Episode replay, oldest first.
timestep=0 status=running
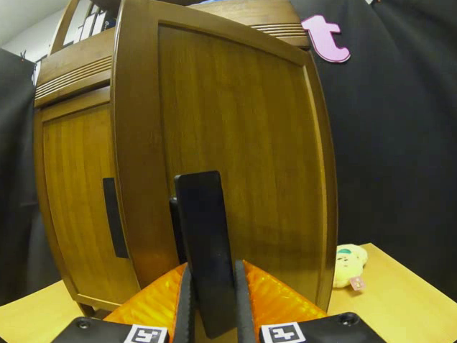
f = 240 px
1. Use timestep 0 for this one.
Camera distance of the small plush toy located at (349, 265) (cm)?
57.0
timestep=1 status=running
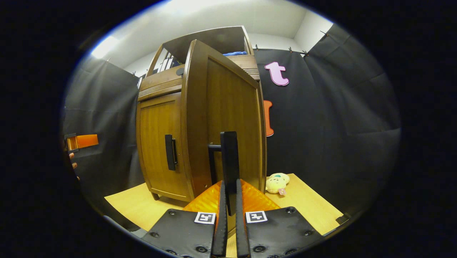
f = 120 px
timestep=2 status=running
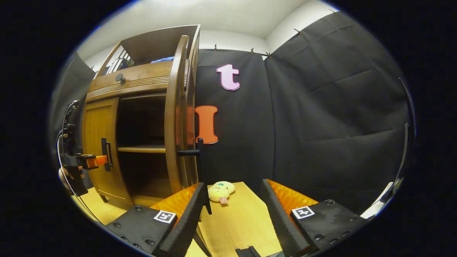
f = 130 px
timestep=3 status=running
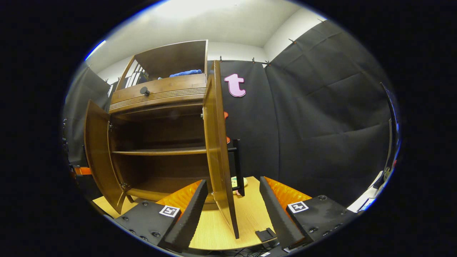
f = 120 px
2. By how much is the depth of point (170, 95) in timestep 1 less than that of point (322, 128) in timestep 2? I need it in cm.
19.8
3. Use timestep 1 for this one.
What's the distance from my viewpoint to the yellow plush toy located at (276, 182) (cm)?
60.0
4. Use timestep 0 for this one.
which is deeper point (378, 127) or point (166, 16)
point (378, 127)
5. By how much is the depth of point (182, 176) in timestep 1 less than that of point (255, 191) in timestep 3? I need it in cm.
27.9
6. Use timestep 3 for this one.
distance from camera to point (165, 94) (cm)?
42.8
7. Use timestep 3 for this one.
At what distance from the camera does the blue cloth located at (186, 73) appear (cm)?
48.7
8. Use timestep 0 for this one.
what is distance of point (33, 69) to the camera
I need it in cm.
86.1
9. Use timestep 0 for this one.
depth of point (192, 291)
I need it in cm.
11.1
